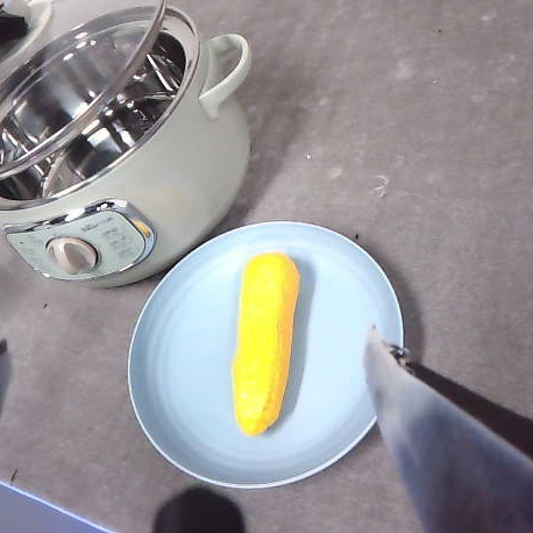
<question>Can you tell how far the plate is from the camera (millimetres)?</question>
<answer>~421 mm</answer>
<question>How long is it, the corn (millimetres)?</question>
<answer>~129 mm</answer>
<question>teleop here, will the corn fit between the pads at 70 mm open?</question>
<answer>yes</answer>
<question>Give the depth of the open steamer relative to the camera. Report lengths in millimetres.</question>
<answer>~391 mm</answer>
